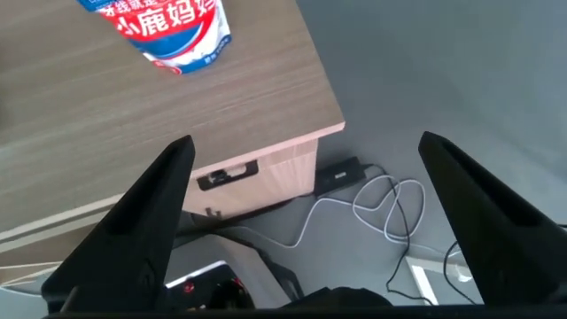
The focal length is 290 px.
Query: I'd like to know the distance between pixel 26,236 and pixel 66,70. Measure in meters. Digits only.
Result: 0.271
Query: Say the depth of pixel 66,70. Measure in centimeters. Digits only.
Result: 46.7
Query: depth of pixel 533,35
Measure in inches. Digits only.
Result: 50.7
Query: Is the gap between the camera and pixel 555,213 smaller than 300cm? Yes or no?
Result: yes
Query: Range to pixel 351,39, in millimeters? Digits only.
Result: 1347
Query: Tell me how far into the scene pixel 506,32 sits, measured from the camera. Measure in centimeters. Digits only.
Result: 130.0
